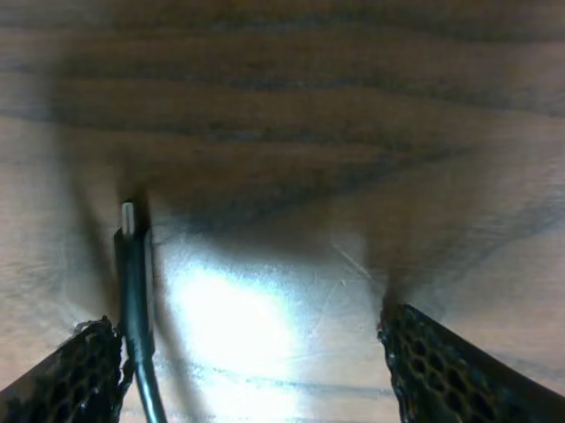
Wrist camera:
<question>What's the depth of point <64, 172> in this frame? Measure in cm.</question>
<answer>It's about 7.8 cm away.</answer>
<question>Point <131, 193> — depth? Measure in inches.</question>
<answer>3.2 in from the camera.</answer>
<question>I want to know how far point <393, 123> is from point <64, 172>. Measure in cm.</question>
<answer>Roughly 7.0 cm.</answer>
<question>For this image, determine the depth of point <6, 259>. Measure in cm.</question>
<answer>Point <6, 259> sits about 8.6 cm away.</answer>
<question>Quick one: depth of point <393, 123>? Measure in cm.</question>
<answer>7.9 cm, roughly.</answer>
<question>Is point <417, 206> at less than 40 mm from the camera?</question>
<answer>Nope.</answer>
